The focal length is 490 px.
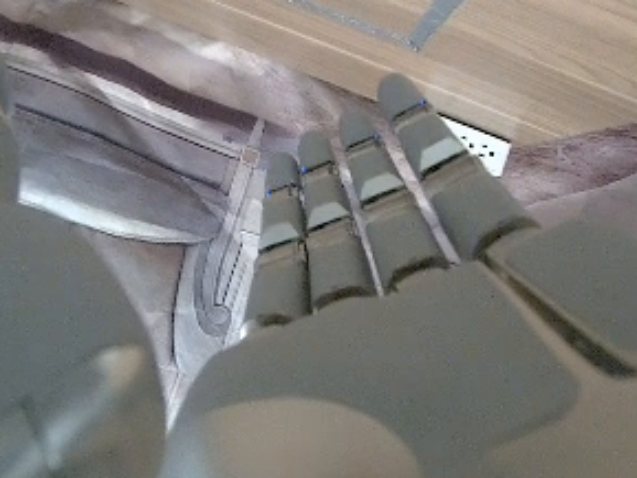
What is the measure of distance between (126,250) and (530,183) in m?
0.597

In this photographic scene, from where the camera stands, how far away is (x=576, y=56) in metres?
0.376

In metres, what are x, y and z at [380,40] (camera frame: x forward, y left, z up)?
(0.488, -0.062, 0.188)

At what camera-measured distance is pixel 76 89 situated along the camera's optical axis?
2.269 ft

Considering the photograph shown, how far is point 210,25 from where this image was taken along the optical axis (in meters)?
0.655

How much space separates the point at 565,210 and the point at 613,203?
2.53 inches

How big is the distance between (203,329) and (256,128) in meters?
0.293

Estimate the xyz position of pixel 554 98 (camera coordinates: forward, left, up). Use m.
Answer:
(0.474, -0.227, 0.127)

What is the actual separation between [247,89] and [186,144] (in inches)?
4.89

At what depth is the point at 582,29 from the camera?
1.096 feet

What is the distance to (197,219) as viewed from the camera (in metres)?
0.749

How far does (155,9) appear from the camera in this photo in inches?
26.42

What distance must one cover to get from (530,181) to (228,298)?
0.482 meters

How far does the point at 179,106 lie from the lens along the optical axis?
72.8 centimetres

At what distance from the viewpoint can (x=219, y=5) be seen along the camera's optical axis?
21.82 inches

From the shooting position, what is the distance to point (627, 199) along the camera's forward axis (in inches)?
25.92

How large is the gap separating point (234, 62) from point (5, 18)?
0.342 meters

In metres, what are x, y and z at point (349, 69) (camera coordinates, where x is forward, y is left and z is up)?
(0.628, -0.039, 0.206)
